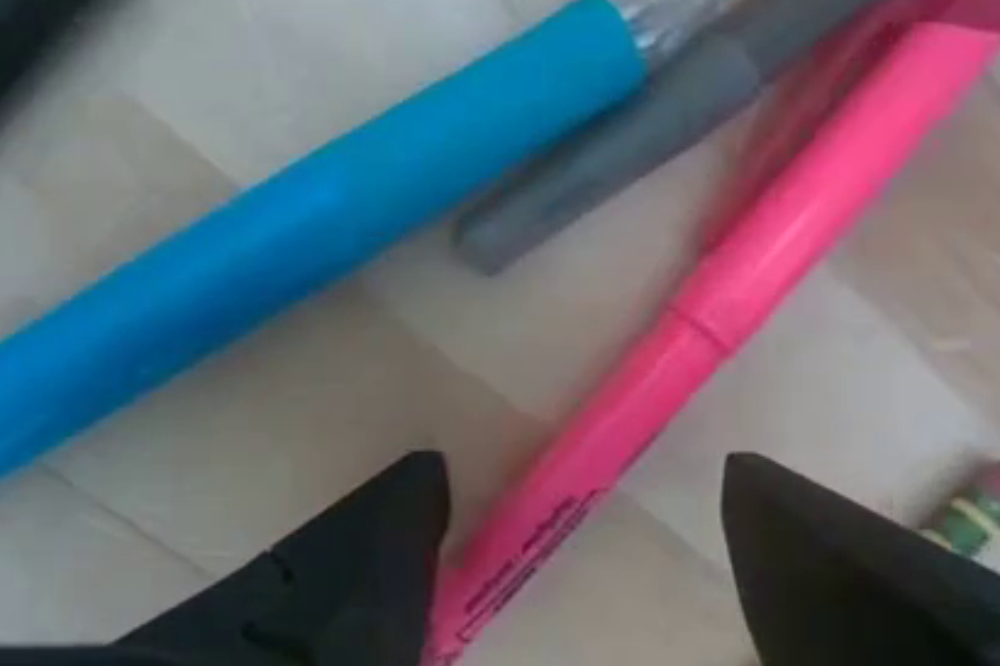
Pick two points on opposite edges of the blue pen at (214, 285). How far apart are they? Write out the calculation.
Actual size: about 1.2 cm
Edges: (185, 231), (241, 334)
Size in the image = sqrt((241 - 185)^2 + (334 - 231)^2) = 117 px
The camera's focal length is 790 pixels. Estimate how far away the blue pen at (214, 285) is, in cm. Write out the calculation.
Depth = focal length * actual size / size in the image = 790 * 1.2 / 117 = 8.1 cm
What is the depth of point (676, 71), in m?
0.091
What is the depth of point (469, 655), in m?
0.105
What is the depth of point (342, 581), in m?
0.069
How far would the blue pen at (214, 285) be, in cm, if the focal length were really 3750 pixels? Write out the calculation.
Depth = focal length * actual size / size in the image = 3750 * 1.2 / 117 = 38.5 cm
